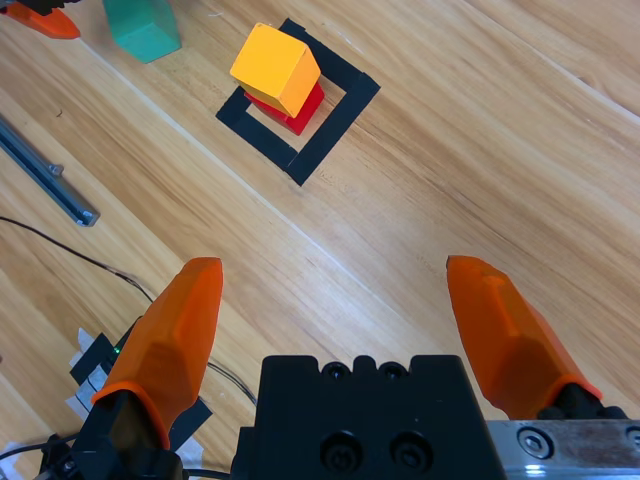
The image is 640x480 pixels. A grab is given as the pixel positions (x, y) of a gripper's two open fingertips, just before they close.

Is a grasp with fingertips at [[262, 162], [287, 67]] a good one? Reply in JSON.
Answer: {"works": false, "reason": "finger_hits_object"}

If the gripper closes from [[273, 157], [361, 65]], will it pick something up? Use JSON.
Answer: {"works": false, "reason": "slips"}

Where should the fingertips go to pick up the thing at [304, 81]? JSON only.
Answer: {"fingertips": [[242, 124], [325, 33]]}

